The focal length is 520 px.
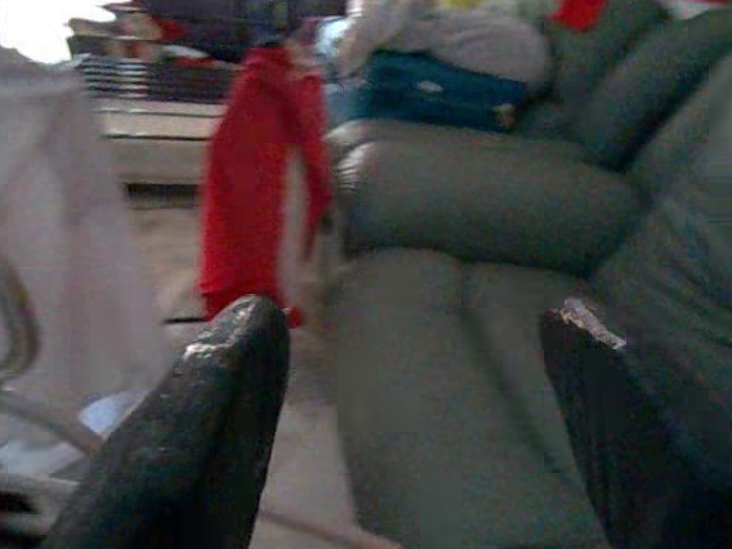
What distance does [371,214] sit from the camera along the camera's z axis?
874 millimetres

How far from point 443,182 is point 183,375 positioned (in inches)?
33.59

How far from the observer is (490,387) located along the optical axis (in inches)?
26.08

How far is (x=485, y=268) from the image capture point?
890mm

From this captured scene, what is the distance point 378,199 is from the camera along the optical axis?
2.863 feet

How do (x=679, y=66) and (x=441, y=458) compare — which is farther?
(x=679, y=66)

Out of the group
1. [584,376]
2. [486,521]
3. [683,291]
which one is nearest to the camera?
[584,376]

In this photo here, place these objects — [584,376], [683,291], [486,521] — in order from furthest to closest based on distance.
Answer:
[683,291], [486,521], [584,376]

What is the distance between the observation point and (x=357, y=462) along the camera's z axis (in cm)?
59.4

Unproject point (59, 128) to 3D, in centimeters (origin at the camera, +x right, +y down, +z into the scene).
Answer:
(-45.0, -21.5, 76.9)

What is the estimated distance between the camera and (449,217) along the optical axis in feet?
2.890

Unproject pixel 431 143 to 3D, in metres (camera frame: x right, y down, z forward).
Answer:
(0.122, -0.246, 0.978)

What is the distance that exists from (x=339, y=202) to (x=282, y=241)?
13.5 centimetres

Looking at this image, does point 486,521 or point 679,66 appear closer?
point 486,521

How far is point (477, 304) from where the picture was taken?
81.8cm

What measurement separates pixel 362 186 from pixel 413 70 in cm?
39.2

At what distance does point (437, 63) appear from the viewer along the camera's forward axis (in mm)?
1128

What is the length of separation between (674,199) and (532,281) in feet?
0.864

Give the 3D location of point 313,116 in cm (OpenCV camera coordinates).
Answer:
(-8.4, -25.3, 83.7)

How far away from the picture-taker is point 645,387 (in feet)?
0.217

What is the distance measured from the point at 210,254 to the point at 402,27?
66.9 centimetres

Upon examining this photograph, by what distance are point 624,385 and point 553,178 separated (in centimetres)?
92.9
